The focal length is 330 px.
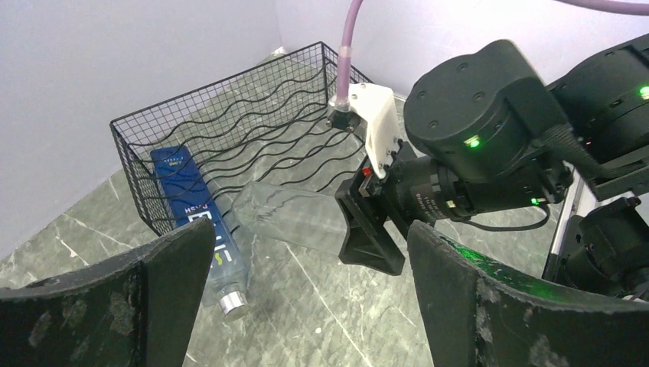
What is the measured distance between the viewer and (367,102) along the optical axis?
0.259 m

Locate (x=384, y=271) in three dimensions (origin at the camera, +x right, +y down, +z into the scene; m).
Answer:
(0.058, 0.082, 0.316)

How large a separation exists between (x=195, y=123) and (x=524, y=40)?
0.630 m

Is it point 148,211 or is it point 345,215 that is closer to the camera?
point 345,215

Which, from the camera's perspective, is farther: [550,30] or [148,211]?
[550,30]

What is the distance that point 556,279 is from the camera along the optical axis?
1.467 feet

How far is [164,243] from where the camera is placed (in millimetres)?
108

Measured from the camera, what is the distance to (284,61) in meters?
0.816

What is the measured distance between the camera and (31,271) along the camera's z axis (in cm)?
50.2

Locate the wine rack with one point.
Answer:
[229, 88]

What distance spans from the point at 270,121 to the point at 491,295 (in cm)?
64.6

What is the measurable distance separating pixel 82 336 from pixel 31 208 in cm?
62.3

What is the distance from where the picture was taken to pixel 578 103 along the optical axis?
204 millimetres

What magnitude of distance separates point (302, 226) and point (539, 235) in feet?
1.183

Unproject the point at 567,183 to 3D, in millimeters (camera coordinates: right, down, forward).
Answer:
(167, -1, 224)

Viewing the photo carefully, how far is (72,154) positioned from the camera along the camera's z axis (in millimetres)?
547

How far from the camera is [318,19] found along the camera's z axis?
75.1 centimetres

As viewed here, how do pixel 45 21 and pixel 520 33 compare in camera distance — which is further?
pixel 520 33
